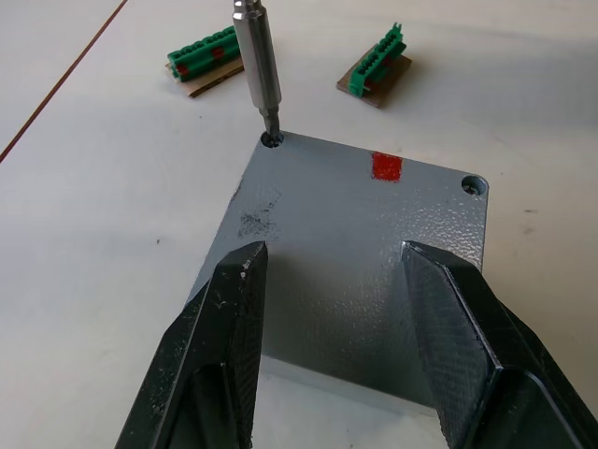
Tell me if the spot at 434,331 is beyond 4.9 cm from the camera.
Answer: yes
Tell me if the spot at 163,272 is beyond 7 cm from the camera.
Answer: yes
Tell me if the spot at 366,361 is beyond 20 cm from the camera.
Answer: no
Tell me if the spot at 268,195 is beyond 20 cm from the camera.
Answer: no
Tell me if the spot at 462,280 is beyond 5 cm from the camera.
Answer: yes
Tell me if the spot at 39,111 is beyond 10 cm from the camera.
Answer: yes
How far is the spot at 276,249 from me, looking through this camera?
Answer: 10.2 cm
